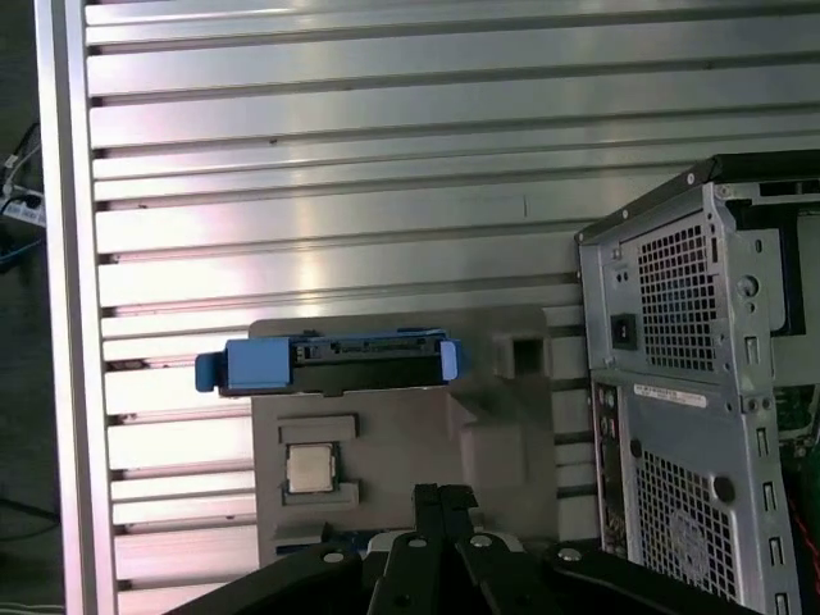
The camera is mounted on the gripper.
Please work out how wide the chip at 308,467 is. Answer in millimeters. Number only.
35
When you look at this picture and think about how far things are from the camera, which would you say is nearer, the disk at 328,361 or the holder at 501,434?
disk
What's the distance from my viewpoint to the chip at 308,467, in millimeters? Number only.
357
